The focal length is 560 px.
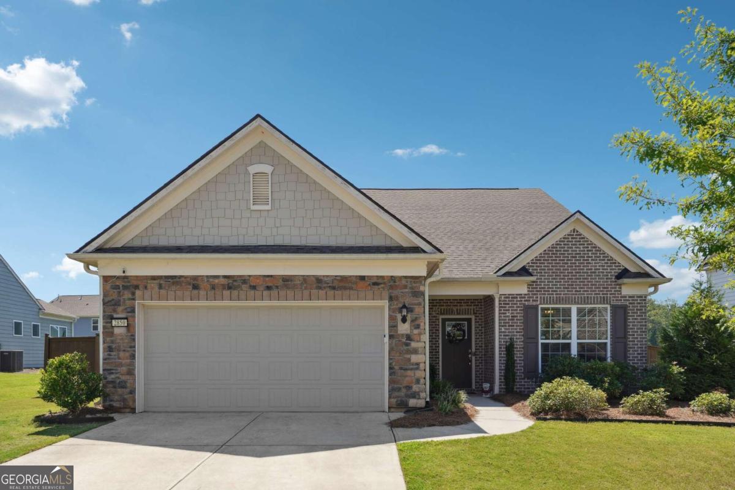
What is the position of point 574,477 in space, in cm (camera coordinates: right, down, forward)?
(276, 309, 748)

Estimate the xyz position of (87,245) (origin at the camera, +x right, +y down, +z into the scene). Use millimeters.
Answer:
(-5772, 19, 11578)

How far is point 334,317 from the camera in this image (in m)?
11.9

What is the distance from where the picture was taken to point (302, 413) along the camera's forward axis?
11.6 metres

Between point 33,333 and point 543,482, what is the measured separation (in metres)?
32.8

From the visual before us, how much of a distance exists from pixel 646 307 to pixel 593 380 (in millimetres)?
3226

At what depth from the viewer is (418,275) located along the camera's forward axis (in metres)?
11.8

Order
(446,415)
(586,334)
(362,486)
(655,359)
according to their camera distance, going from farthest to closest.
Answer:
(655,359) > (586,334) > (446,415) > (362,486)

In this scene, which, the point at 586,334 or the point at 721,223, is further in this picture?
the point at 586,334

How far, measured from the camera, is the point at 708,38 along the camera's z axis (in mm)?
7598

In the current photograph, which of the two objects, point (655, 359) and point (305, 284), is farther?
point (655, 359)

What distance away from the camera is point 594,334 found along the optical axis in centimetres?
1448

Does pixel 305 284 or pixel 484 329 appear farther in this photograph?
pixel 484 329

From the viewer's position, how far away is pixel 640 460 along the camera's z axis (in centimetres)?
826

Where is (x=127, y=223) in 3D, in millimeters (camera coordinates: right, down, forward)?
(-5052, -445, 11844)

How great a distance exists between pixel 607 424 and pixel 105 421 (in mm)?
9603

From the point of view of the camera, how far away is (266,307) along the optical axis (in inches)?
469

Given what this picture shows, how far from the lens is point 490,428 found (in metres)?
10.2

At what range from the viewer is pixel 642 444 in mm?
9164

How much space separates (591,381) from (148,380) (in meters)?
9.87

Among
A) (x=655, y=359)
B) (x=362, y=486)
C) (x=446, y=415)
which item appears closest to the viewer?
(x=362, y=486)

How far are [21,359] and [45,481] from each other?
26329mm

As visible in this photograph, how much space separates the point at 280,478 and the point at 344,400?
4483mm
